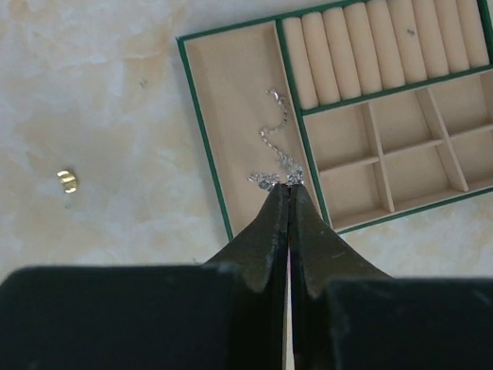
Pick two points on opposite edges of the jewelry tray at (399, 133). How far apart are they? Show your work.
Physical span ≈ 15.5 cm
Opposite edges: (328, 3), (377, 223)
Span in the image = √((377 − 328)² + (223 − 3)²) = 225 px
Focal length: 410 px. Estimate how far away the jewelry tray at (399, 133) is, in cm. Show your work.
Depth = focal length × physical span / span in the image = 410 × 15.5 / 225 = 28.2 cm
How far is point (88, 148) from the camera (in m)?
0.283
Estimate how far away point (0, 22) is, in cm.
27.3
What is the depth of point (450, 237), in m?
0.316
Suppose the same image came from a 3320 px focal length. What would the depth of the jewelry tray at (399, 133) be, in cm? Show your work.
Depth = focal length × physical span / span in the image = 3320 × 15.5 / 225 = 228.7 cm
